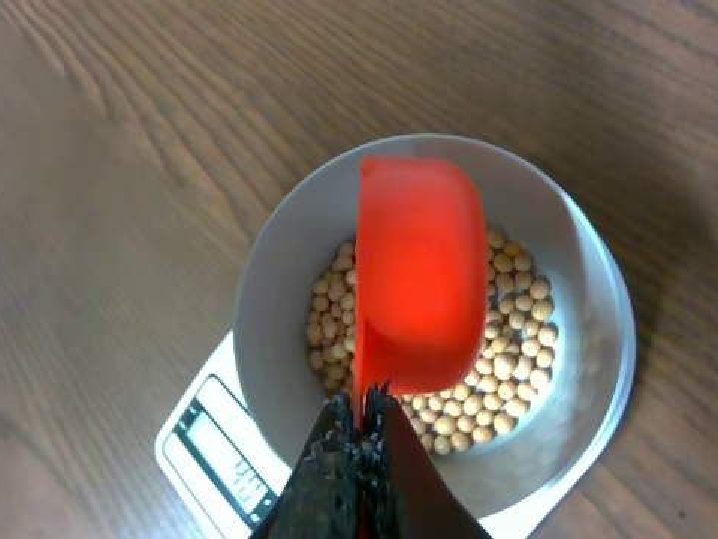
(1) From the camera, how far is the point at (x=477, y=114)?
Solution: 9.5 in
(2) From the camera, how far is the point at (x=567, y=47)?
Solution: 9.1 in
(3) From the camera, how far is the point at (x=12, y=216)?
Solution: 13.6 in
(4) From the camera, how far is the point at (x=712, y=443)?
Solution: 7.3 in
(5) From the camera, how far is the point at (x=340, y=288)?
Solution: 7.5 in
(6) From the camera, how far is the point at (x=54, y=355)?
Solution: 12.1 in
